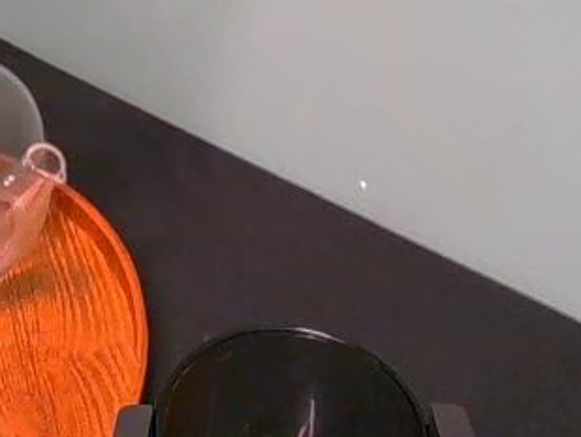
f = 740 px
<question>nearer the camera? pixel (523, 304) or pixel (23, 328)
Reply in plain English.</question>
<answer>Pixel (23, 328) is the nearer one.</answer>
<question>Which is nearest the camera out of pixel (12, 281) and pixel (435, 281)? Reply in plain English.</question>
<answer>Pixel (12, 281) is closest.</answer>
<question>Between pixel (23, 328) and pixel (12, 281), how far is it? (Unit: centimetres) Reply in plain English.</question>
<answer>Looks like 3.2 cm.</answer>
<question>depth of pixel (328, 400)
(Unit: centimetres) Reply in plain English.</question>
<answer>The camera is 20.1 cm from pixel (328, 400).</answer>
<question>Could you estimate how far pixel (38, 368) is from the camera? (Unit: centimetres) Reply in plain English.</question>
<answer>The camera is 28.3 cm from pixel (38, 368).</answer>
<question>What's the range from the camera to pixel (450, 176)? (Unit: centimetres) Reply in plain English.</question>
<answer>I'd say 38.3 cm.</answer>
